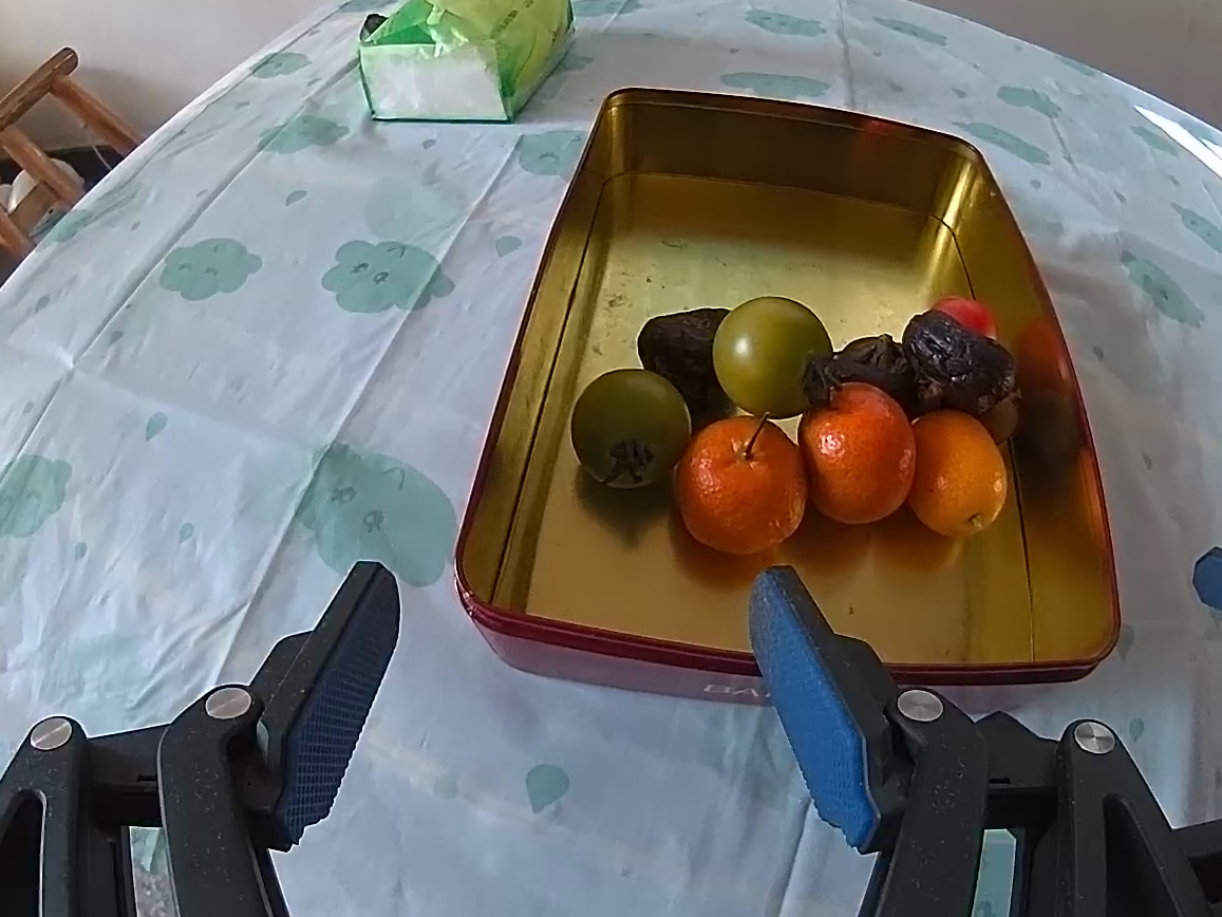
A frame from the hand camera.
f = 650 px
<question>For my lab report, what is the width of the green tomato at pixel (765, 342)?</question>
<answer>2.7 cm</answer>
